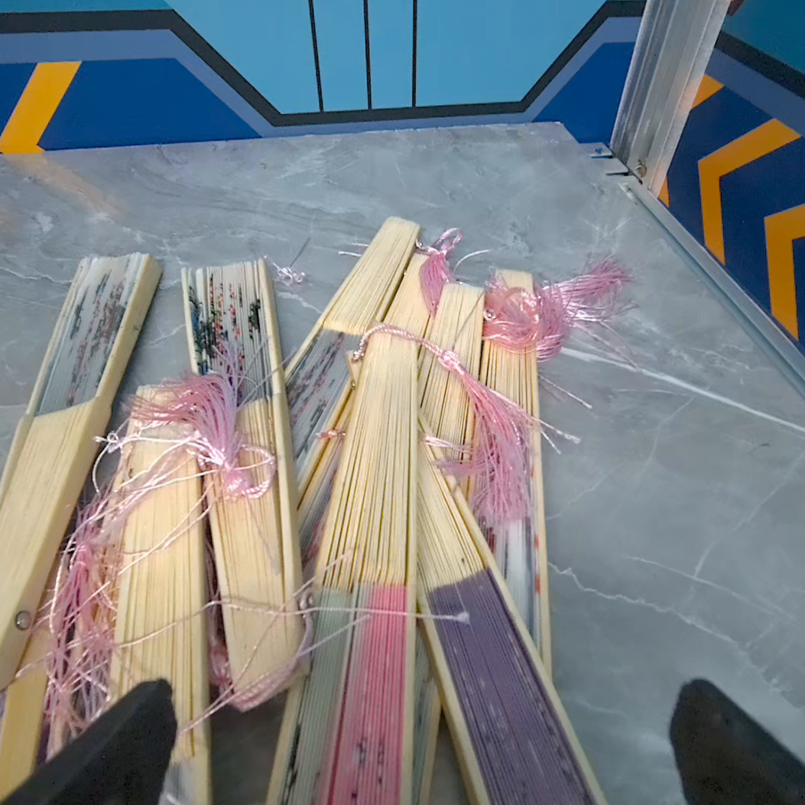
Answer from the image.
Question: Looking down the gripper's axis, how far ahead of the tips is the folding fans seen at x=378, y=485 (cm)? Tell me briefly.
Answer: Something like 8.0 centimeters.

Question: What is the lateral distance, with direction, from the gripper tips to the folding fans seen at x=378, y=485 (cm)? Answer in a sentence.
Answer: I'd say 1.7 centimeters left.

